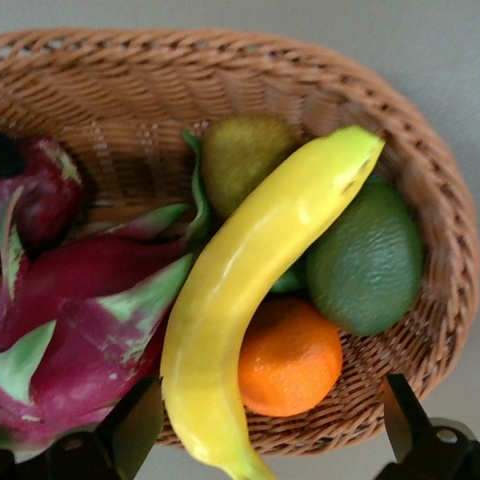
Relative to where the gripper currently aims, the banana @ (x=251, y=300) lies 1.2 centimeters to the left and 2.7 centimeters up.
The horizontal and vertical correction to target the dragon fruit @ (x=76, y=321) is 10.1 centimeters to the left and 1.6 centimeters up.
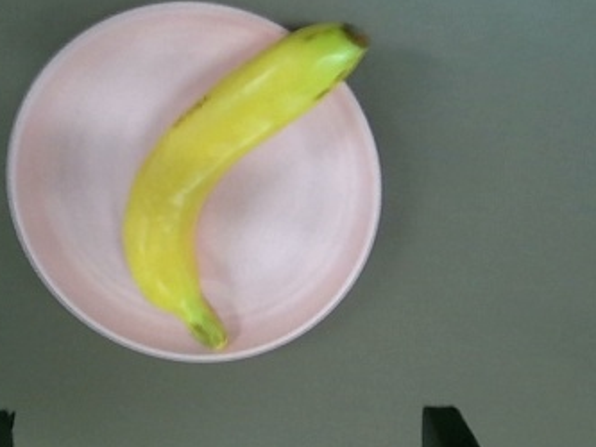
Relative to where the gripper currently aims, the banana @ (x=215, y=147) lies 1.1 centimeters to the left and 4.9 centimeters up.
